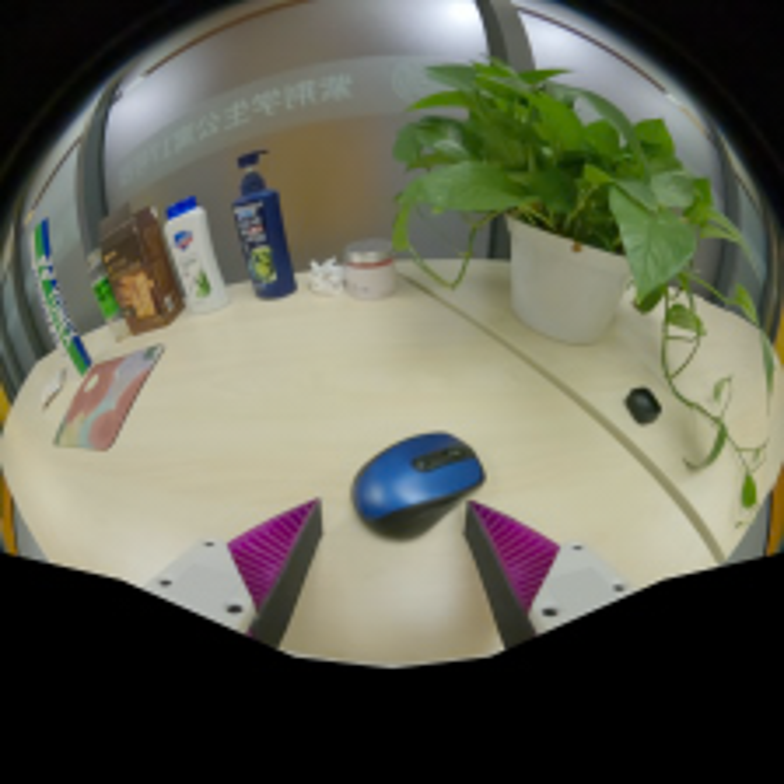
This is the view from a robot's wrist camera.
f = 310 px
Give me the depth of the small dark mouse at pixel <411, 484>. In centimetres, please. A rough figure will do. 18
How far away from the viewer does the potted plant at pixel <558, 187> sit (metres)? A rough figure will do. 0.17
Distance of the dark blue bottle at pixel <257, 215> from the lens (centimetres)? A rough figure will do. 33
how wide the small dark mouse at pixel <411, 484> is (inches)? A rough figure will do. 2
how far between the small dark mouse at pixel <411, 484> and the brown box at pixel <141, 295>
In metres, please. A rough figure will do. 0.54
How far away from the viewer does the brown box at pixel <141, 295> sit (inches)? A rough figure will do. 15
